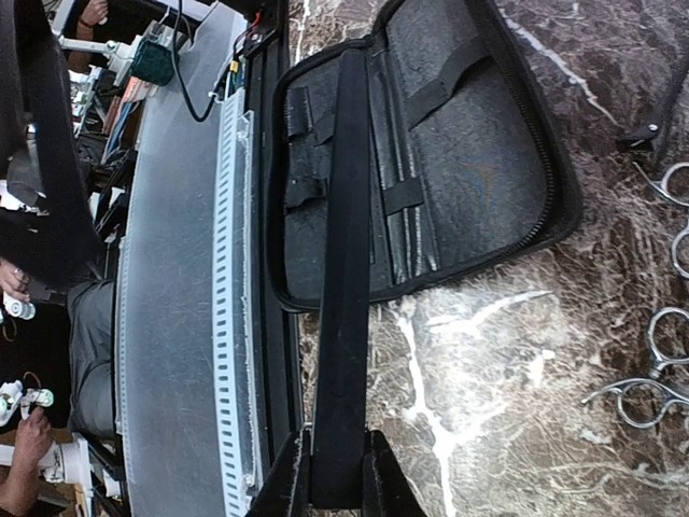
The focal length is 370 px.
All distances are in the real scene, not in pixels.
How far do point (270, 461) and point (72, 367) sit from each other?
795mm

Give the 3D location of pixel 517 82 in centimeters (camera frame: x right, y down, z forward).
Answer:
(8.6, -8.3, 14.6)

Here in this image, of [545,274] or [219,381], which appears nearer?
[545,274]

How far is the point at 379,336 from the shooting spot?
0.746 ft

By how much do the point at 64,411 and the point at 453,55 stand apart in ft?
3.519

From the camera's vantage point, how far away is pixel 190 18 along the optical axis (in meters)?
0.631

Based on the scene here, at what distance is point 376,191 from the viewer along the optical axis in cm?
23.8

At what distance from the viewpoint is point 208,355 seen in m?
0.358

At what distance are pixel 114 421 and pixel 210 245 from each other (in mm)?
488

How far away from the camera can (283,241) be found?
0.910 ft

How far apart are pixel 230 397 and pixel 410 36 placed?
339 millimetres

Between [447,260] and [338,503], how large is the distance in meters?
0.148

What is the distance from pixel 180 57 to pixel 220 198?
0.502m

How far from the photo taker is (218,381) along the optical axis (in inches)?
13.34

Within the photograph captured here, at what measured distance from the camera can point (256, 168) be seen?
35.5 cm

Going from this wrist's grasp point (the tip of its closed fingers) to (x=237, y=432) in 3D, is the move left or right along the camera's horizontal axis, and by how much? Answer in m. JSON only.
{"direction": "left", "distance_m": 0.090}

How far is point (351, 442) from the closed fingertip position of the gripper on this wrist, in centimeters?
1.9

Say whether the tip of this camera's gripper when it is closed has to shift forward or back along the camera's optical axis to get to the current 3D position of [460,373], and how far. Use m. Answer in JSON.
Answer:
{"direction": "forward", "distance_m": 0.094}

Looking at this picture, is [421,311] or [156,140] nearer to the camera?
[421,311]

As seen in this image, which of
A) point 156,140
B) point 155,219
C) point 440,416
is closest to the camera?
point 440,416

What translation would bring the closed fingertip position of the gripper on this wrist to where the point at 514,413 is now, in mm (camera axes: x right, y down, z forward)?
(91, 26, 68)

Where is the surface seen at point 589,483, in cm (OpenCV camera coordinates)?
(12.3, 10.8, 12.6)

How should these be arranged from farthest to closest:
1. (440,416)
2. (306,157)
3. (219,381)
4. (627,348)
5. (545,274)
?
(219,381) > (306,157) > (440,416) > (545,274) > (627,348)

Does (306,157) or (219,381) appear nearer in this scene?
(306,157)

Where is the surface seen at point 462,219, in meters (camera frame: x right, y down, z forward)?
(0.067, -0.021, 0.184)

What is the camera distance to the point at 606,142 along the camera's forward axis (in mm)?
148

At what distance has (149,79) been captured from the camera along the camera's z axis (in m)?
0.651
